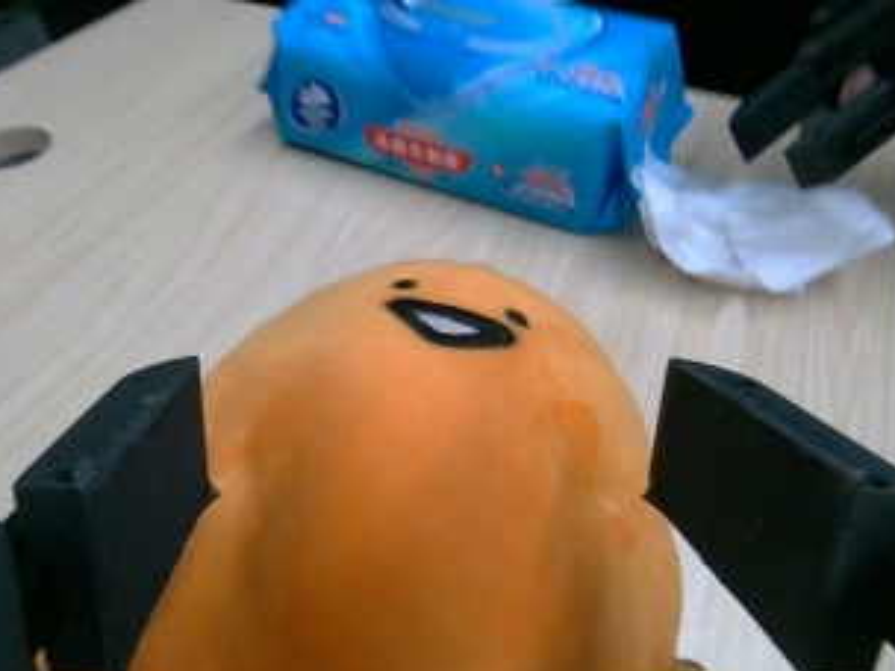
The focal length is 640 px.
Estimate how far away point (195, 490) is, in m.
0.090
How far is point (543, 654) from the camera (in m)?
0.085
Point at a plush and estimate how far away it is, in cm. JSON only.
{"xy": [428, 563], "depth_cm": 8.4}
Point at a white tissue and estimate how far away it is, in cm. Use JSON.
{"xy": [752, 236], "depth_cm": 28.1}
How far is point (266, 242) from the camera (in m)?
0.315
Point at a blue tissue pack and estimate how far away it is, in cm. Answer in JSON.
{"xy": [504, 101], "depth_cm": 29.2}
